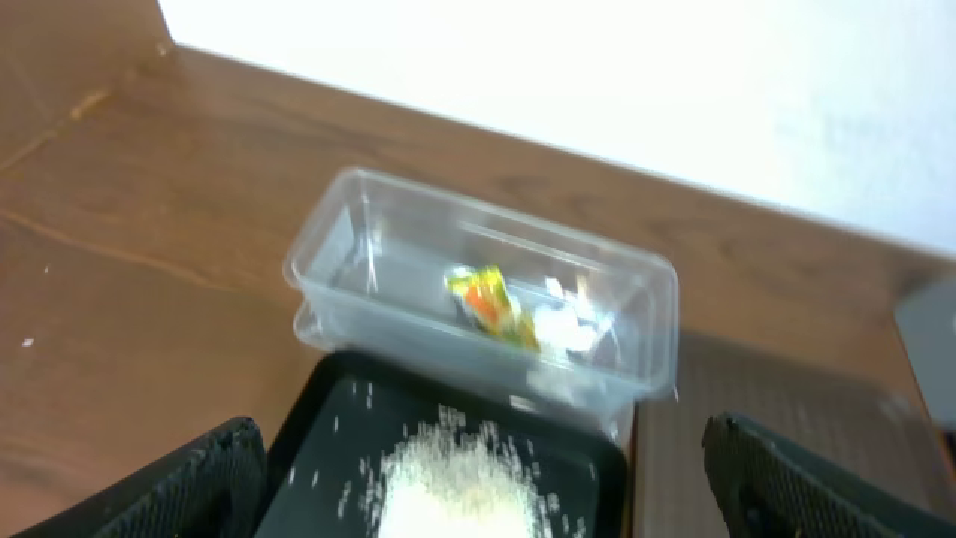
Say the move that gets the fingers lined up with the black tray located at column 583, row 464. right by 8.9 centimeters; down by 26.6 centimeters
how far is the black tray in front of gripper along the direction its pointing 23.4 centimeters
